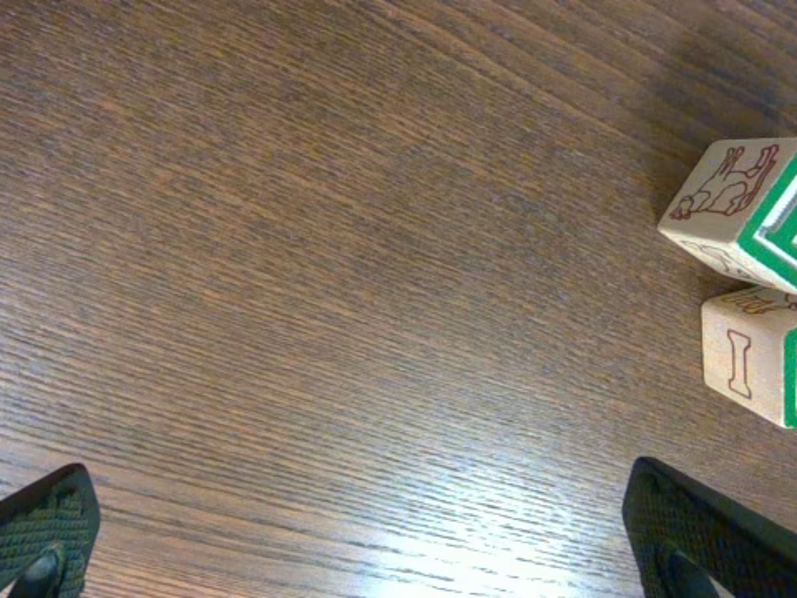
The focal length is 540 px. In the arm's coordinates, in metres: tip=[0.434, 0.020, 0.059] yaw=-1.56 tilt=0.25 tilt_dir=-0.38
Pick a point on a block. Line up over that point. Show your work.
Block: pixel (774, 208)
Spot straight below the gripper: (341, 364)
Offset right in the picture ~ 0.104 m
Offset up in the picture ~ 0.049 m
Picture right, in the arm's axes = (cos(yaw), sin(yaw)) = (cos(-1.56), sin(-1.56)) = (0.011, -1.000)
Picture up, in the arm's axes = (-sin(yaw), cos(yaw)) = (1.000, 0.011)
Move = offset right * picture right + offset up * picture up = 0.104 * (0.011, -1.000) + 0.049 * (1.000, 0.011) = (0.050, -0.103) m
Goal = tip + move = (0.434, 0.020) + (0.050, -0.103) = (0.484, -0.083) m
Length of the move = sqrt(0.050**2 + (-0.103)**2) = 0.114 m
Lined up already (within 0.02 m)? 0.114 >= 0.02, so no
